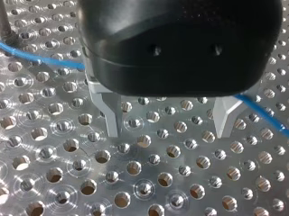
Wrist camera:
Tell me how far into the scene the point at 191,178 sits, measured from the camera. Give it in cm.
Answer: 16.6 centimeters
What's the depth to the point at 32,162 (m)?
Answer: 0.156 meters
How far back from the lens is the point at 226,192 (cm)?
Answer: 16.4 centimeters
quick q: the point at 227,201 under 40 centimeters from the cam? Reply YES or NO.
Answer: YES
